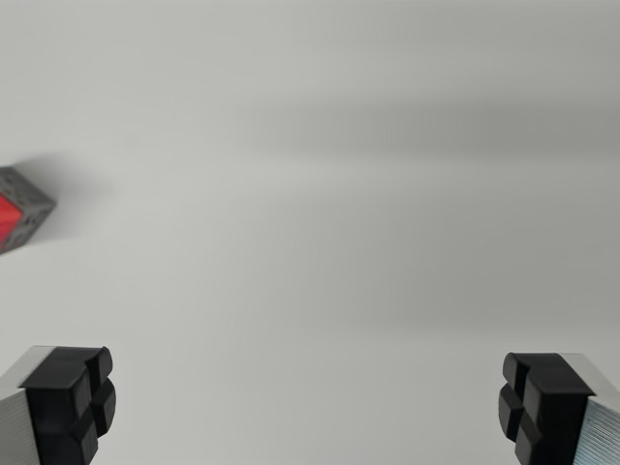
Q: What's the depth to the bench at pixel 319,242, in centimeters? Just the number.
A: 46.4
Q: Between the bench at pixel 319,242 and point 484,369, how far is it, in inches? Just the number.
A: 8.3
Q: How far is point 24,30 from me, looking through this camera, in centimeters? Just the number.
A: 42.0
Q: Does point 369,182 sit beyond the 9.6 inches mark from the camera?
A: yes
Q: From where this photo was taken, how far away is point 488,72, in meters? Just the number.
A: 0.442
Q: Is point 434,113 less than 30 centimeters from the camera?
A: no
